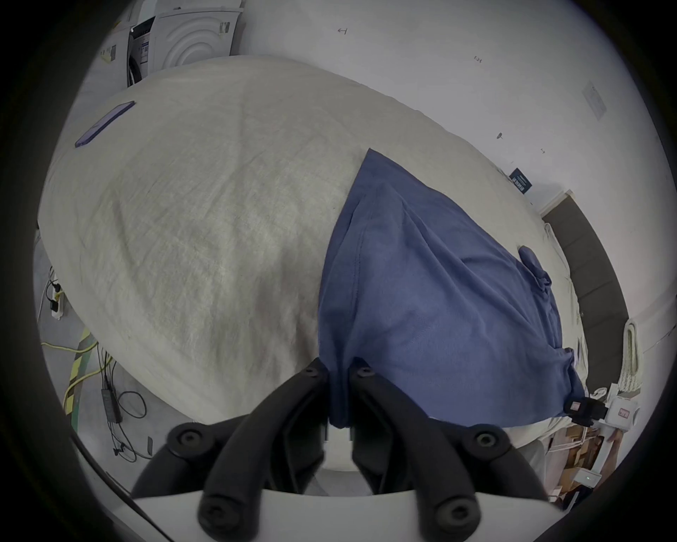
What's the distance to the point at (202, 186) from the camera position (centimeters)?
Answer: 14.4
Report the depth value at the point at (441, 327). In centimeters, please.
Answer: 16.9
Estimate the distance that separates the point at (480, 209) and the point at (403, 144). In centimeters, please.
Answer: 20.0
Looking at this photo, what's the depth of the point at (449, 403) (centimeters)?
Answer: 14.7
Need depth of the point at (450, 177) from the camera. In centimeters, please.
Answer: 33.4
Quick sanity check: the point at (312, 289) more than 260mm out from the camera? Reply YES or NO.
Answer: NO
